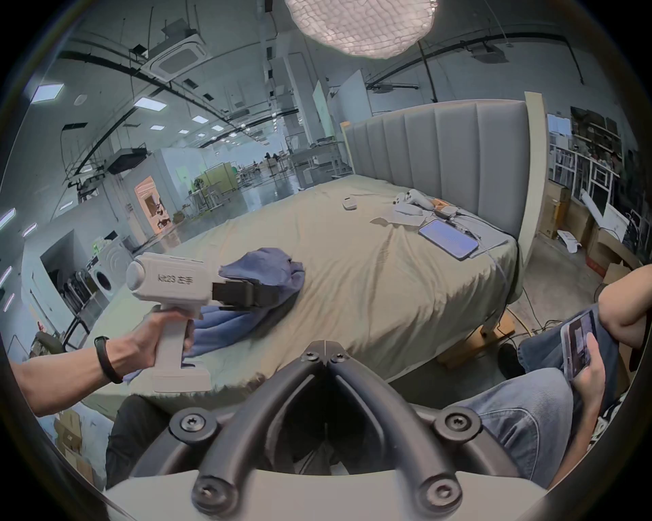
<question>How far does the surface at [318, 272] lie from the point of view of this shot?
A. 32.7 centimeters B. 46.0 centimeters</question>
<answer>B</answer>
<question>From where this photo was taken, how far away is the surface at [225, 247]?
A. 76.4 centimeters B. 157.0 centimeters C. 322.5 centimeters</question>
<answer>A</answer>
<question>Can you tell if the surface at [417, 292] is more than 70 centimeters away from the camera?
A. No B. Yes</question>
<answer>A</answer>
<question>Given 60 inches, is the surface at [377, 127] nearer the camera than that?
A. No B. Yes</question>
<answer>B</answer>
